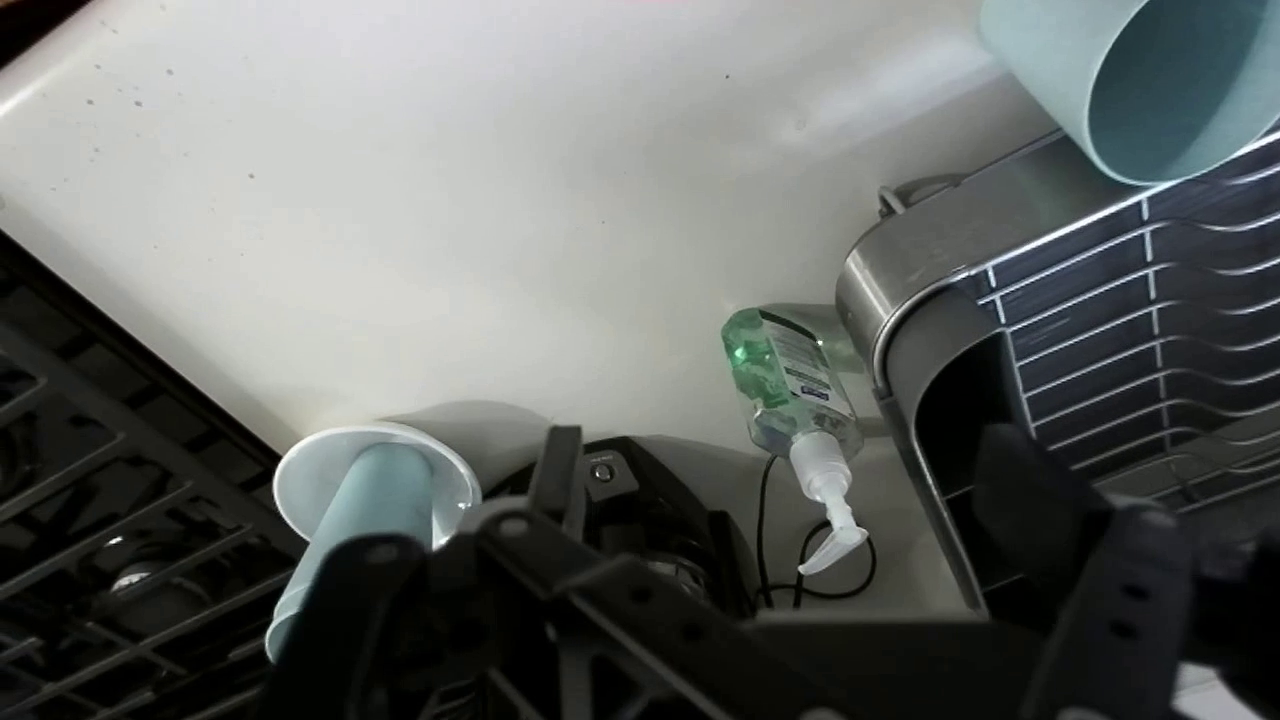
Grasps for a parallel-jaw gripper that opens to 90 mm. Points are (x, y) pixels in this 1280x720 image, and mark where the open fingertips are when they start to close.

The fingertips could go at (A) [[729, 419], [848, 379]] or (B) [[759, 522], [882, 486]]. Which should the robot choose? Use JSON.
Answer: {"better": "B", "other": "misses"}

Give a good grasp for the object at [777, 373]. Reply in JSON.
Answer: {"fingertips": [[777, 514], [861, 488]]}

